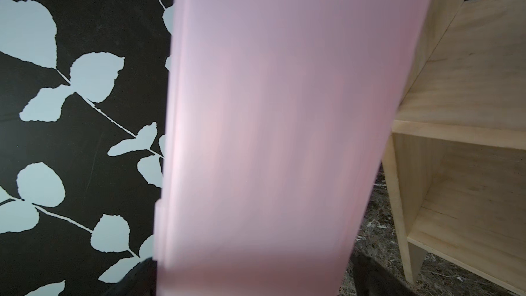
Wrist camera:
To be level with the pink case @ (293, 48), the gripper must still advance 0.6 centimetres.
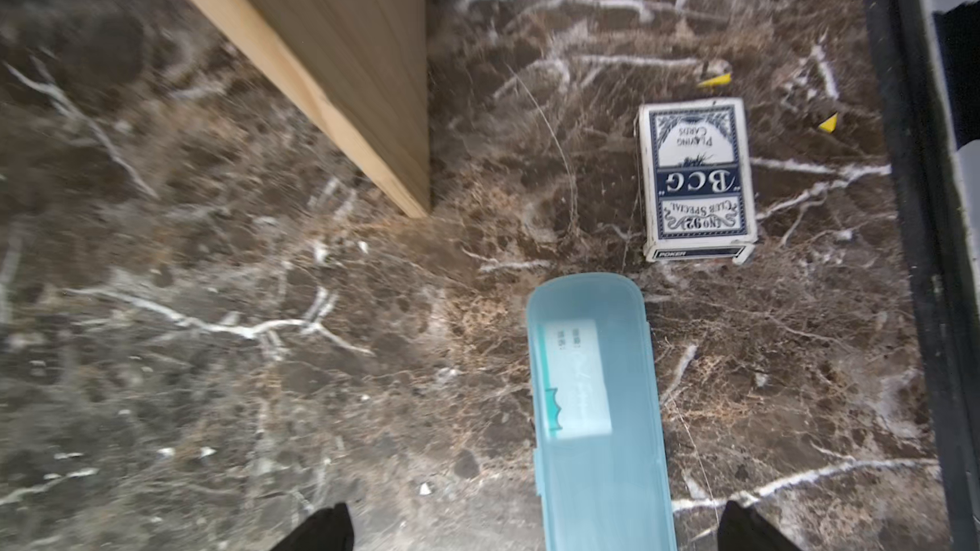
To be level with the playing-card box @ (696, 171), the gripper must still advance 19.1 centimetres.
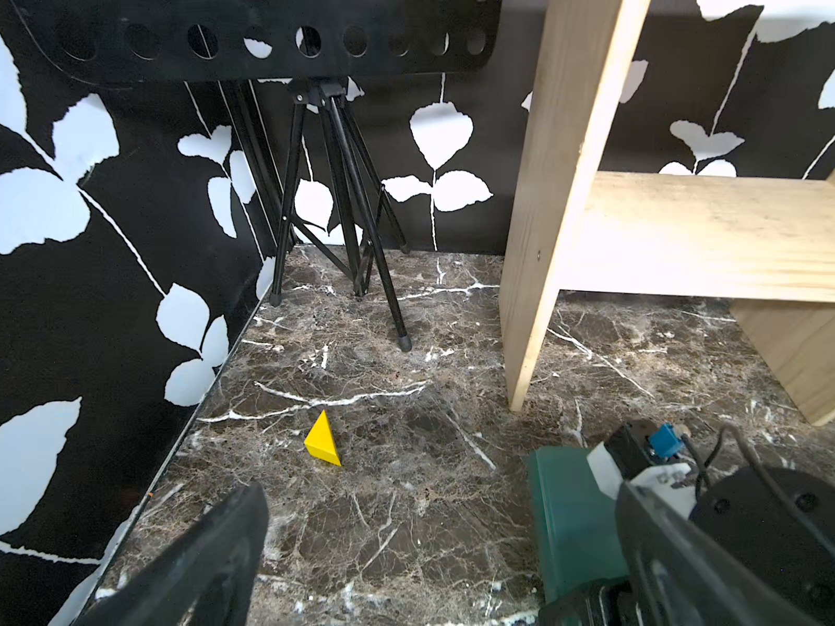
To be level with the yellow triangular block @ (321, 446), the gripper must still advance 21.4 centimetres.
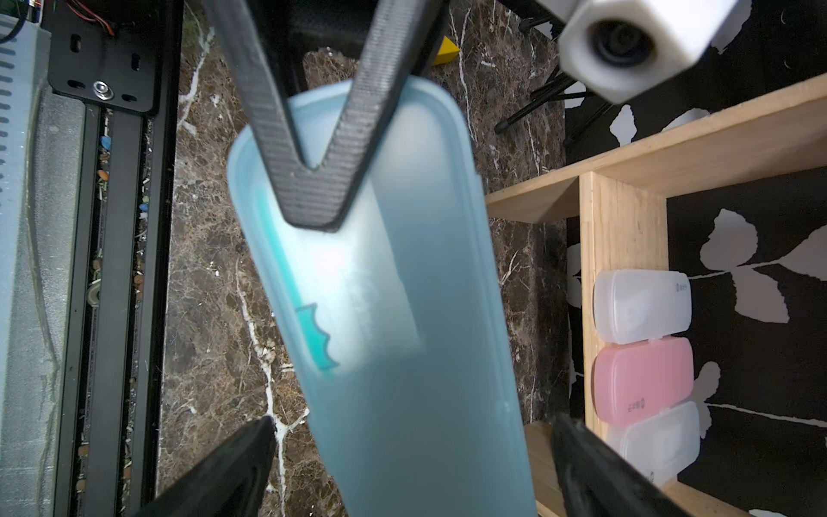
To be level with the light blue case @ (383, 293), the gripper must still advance 1.8 centimetres.
